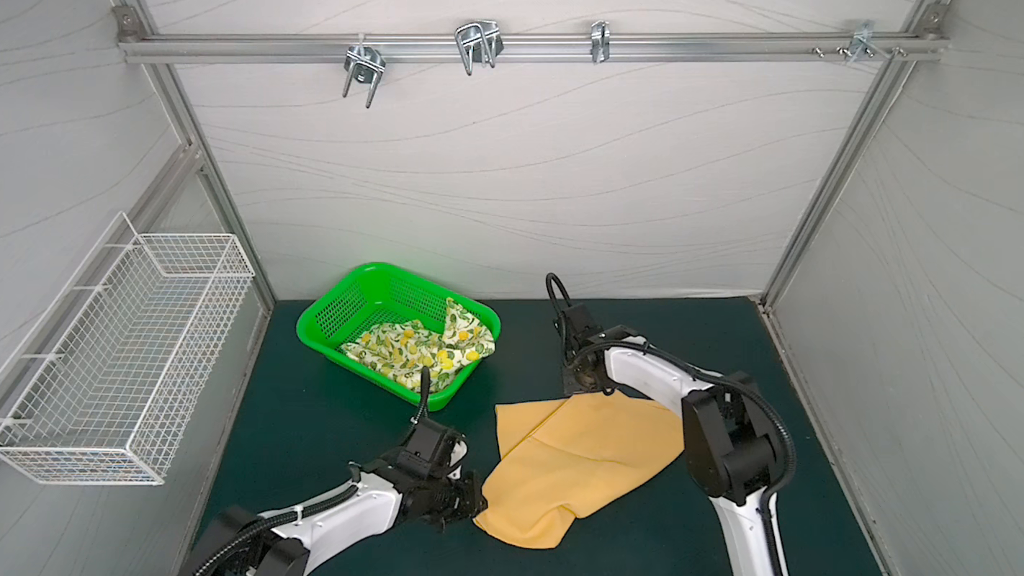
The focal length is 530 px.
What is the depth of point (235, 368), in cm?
115.6
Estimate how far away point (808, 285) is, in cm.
115.1
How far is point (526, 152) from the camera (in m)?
0.970
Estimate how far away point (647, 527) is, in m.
0.927
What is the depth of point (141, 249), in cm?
78.0
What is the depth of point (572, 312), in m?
0.873
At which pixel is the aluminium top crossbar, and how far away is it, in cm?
(805, 47), 81.9 cm
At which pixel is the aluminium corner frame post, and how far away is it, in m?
(883, 93), 0.890 m
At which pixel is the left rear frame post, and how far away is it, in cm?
(184, 119), 90.2 cm
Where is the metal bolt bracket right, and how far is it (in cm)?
(863, 39), 78.6 cm
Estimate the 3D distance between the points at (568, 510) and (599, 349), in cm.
29.6
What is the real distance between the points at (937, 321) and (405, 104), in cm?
92.3
